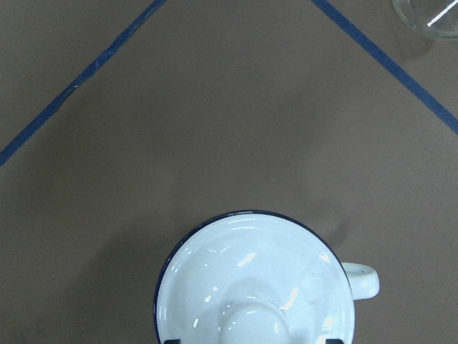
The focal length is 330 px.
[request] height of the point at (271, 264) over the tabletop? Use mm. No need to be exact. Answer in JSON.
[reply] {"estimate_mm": 109}
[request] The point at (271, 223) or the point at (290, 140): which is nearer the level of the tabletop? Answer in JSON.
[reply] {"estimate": "point at (290, 140)"}
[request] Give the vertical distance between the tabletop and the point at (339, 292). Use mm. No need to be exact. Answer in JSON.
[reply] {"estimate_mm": 105}
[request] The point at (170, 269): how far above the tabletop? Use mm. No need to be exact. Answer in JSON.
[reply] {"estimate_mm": 109}
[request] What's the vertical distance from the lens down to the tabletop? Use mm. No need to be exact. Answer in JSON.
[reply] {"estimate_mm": 288}
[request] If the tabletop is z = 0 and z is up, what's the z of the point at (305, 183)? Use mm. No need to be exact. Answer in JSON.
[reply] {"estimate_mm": 0}
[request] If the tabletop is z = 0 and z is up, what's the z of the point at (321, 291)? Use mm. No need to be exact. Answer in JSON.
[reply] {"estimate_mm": 107}
